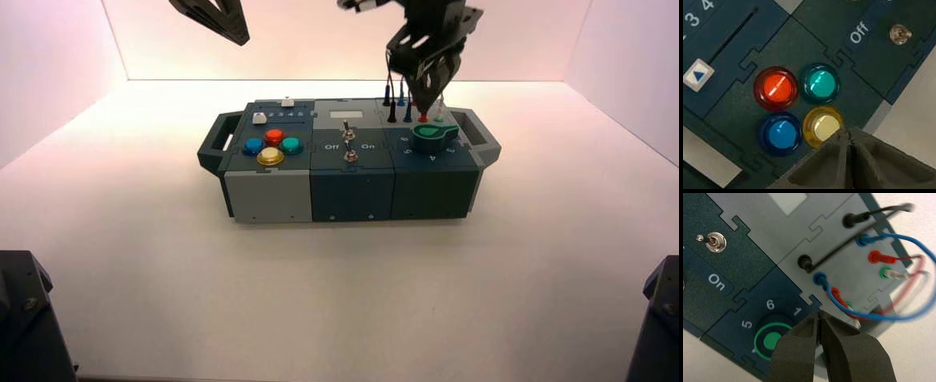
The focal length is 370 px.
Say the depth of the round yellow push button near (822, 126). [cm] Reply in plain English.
I'd estimate 27.4 cm.

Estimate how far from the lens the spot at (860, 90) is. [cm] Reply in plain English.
It's roughly 29.1 cm from the lens.

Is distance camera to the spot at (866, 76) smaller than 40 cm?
Yep.

